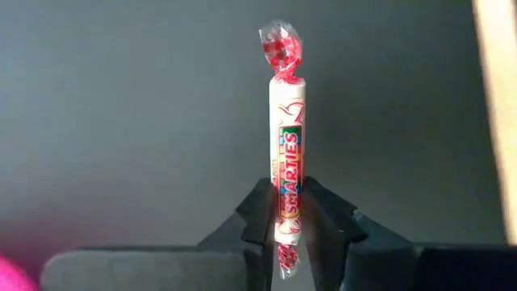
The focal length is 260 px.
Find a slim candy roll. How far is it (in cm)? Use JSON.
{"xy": [279, 36], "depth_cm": 8.1}
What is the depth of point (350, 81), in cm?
13.5
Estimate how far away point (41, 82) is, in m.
0.16
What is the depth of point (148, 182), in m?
0.16
